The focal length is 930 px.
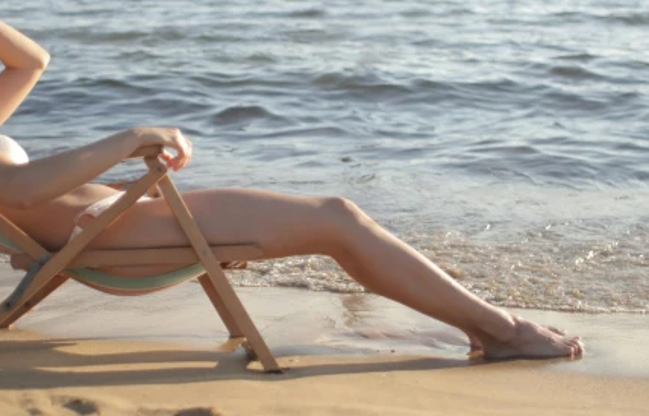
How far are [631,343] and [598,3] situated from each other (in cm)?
2566

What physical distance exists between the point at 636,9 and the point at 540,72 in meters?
13.0

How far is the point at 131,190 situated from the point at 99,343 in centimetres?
82

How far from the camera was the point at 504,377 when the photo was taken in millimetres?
3297

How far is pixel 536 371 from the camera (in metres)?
3.37

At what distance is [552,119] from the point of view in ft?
30.2

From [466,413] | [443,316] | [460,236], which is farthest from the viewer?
[460,236]

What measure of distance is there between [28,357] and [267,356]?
2.90 feet

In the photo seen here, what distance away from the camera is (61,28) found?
19.0 metres

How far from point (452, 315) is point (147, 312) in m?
1.44

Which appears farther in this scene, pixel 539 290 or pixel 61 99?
pixel 61 99

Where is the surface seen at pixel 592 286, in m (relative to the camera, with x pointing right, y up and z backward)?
(1.26, -0.36, -4.52)

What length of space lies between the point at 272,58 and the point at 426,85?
3333 mm

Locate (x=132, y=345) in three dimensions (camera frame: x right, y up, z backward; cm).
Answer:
(-74, -53, -361)

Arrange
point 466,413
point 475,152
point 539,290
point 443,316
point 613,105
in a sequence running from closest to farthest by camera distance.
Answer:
point 466,413, point 443,316, point 539,290, point 475,152, point 613,105

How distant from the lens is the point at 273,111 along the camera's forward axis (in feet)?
30.7

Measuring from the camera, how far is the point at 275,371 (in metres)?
3.23

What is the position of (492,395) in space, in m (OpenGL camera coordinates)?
(0.54, -0.60, -3.08)

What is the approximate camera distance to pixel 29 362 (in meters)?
3.30

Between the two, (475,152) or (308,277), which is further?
(475,152)

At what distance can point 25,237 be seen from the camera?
3.16 m

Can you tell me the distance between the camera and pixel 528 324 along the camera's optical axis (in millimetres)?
3503

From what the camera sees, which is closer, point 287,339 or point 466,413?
point 466,413
